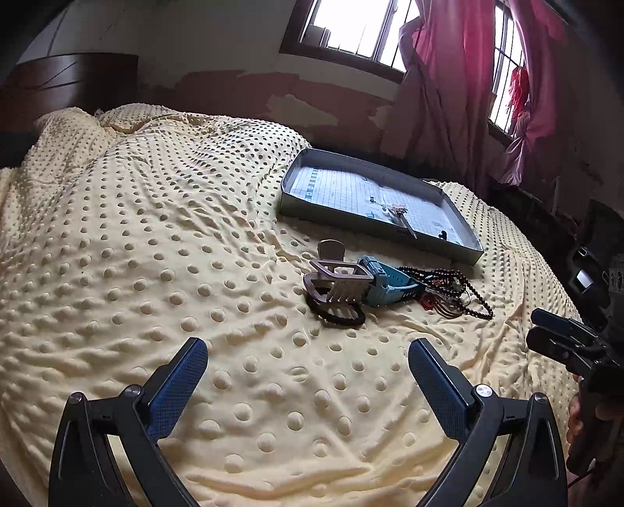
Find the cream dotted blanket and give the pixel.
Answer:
[155, 254]

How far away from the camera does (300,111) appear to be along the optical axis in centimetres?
102.9

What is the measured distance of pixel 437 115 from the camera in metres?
0.917

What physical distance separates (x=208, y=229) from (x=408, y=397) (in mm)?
222

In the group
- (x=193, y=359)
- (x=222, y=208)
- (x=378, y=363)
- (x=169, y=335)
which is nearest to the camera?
(x=193, y=359)

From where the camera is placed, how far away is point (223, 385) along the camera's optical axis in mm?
116

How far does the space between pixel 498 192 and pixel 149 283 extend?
1622 millimetres

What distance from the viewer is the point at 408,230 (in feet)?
1.037

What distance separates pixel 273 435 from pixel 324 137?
1275 millimetres

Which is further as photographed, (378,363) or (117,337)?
(378,363)

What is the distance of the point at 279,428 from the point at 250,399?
0.075ft

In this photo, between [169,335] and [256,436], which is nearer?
[256,436]

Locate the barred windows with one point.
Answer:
(351, 27)

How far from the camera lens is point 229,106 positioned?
1002mm

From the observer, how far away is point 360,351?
16.9 centimetres

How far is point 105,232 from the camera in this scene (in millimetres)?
152

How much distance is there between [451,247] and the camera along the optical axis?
32.4 centimetres

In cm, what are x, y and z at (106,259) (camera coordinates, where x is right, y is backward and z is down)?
(-15.6, -13.6, -1.0)

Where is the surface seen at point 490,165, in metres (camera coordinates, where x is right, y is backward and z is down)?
(1.120, -1.053, -0.652)
